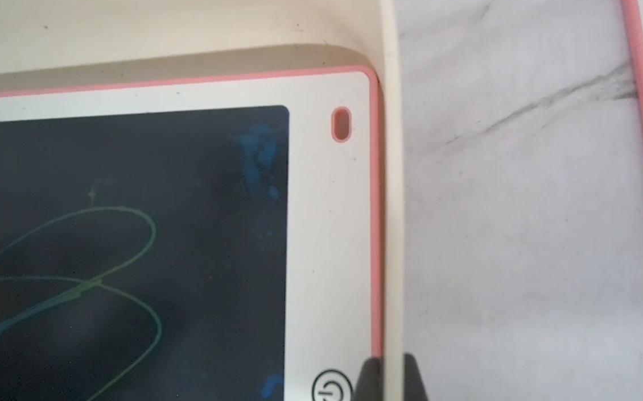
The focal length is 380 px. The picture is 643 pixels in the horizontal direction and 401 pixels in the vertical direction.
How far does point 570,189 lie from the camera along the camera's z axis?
4.47 inches

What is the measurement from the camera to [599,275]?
0.111 metres

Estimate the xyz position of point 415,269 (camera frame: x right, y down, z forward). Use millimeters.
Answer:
(32, 22, 129)

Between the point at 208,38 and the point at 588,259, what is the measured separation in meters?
0.145

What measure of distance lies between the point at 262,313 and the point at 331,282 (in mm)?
23

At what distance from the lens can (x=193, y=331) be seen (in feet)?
0.431

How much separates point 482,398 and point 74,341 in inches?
5.14

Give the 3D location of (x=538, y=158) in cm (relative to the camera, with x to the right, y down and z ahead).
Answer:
(7.2, -1.3, 11.7)

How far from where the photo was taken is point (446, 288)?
0.126 meters

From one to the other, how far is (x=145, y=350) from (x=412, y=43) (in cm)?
12.8

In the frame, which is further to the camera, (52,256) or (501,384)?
(52,256)

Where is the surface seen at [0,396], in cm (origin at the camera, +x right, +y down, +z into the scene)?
(-10.0, 5.7, 14.9)

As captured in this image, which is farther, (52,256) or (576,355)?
(52,256)

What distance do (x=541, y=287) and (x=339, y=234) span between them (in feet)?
0.221

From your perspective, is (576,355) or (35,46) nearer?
(576,355)

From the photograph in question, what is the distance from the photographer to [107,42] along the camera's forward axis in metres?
0.145

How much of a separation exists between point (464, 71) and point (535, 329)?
8.4cm

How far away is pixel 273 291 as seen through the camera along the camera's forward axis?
124 millimetres

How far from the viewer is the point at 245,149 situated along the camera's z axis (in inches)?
4.90

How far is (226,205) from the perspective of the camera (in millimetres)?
128

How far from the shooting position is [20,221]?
0.477ft
